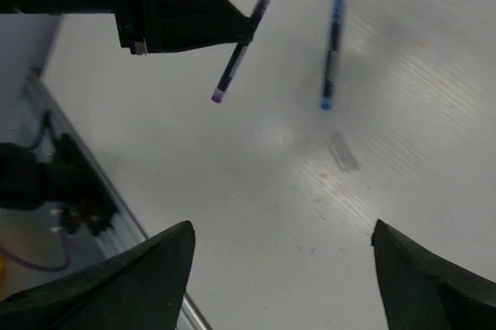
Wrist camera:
Query: How far ahead along the tool axis is the purple pen from the TCP in centimeters? Reply in plain English.
Result: Measured along the approach axis, the fingertips are short of the purple pen by 20.0 cm.
Query: Identify whether the purple pen is left or right of the gripper in the image. Reply in plain English.
Result: Relative to the gripper, the purple pen is on the left.
